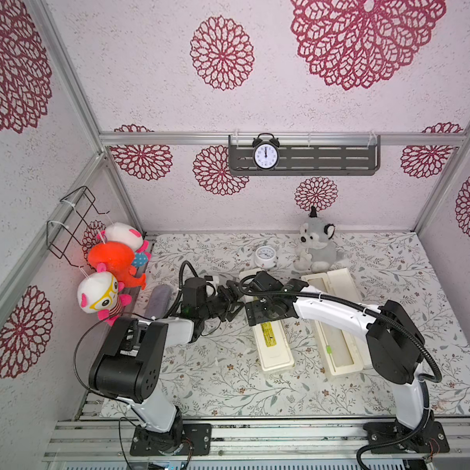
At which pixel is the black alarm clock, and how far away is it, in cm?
(265, 151), 91.1 cm
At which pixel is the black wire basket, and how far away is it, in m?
(72, 210), 0.794 m
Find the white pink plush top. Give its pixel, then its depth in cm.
(125, 234), 96.5 cm
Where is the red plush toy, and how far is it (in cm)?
(117, 257), 89.0 cm
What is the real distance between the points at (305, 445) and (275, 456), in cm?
8.3
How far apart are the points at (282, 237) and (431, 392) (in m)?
0.742
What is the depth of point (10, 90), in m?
0.639
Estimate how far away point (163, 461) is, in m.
0.739
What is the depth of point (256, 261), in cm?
112.1
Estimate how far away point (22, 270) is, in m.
0.643
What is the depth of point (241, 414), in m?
0.798
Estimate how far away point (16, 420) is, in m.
0.655
